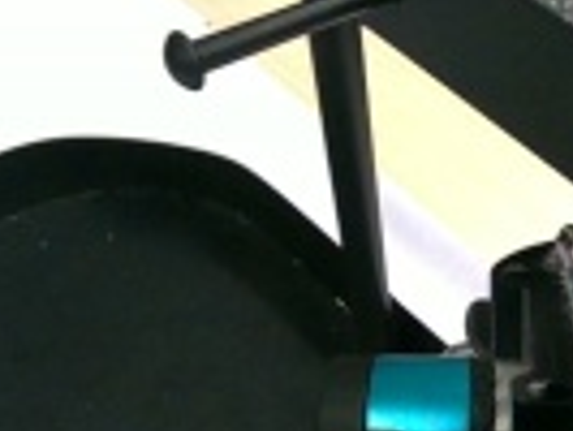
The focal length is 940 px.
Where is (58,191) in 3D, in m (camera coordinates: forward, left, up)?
(0.381, 0.083, 0.008)

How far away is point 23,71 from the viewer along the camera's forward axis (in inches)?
17.53

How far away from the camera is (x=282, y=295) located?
0.343 metres

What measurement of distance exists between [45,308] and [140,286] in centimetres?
3.2

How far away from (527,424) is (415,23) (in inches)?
3.75

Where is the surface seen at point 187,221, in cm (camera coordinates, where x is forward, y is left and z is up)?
(37.2, 3.5, -0.3)

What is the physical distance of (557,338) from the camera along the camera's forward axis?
88mm

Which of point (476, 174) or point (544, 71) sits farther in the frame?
point (476, 174)

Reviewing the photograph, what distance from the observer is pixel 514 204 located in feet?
1.261

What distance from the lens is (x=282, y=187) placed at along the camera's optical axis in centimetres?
38.1

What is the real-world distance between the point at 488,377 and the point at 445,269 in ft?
0.867

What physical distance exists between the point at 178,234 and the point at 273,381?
76mm

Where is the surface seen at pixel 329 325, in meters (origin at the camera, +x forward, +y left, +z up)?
(0.331, -0.016, -0.039)

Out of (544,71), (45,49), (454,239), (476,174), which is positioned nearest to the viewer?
(544,71)

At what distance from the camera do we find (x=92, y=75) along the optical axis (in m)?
0.439

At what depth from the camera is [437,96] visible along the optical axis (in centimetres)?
43.1

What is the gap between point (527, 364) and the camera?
0.284 ft

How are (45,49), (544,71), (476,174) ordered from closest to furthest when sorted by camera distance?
(544,71)
(476,174)
(45,49)

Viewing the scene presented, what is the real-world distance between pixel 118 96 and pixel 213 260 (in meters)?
0.106

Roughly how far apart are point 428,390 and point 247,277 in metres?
0.267

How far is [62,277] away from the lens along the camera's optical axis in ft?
1.178
